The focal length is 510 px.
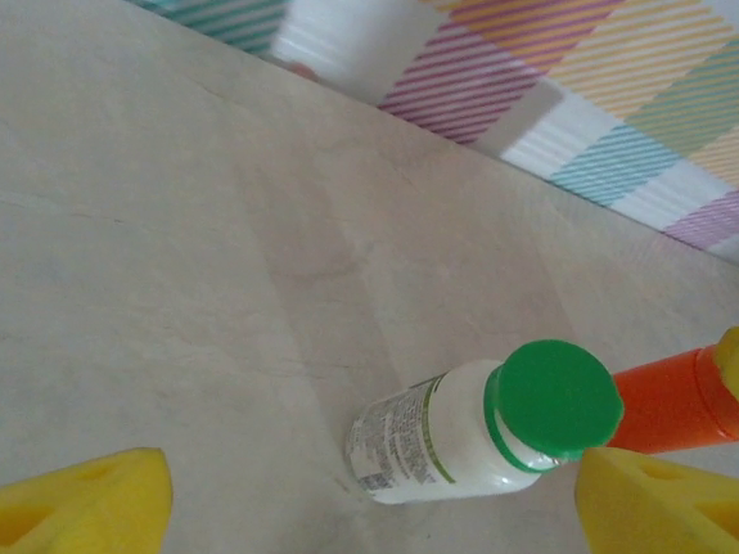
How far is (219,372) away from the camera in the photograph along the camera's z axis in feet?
0.742

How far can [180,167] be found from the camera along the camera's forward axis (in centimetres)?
26.0

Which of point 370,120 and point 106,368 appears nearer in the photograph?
point 106,368

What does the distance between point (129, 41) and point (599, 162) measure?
0.370m

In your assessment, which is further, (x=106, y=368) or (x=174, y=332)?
(x=174, y=332)

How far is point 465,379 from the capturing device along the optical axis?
0.191 m

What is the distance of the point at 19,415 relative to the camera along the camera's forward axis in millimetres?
181

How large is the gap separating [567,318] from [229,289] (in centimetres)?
25.8

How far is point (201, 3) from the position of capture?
0.981 ft

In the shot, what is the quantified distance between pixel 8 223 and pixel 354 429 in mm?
175

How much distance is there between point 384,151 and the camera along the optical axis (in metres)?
0.350

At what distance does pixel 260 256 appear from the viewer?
0.861 feet

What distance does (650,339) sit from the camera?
0.432 metres

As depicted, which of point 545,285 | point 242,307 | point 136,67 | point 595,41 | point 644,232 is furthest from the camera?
point 644,232

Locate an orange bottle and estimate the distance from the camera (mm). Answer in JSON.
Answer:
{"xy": [666, 405], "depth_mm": 277}

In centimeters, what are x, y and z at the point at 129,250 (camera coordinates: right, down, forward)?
(-10.9, -1.2, 22.8)

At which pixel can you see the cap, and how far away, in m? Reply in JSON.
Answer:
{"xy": [557, 399], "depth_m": 0.163}

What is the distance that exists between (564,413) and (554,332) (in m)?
0.219

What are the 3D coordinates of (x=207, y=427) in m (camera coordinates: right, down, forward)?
(-0.069, 0.064, 0.214)
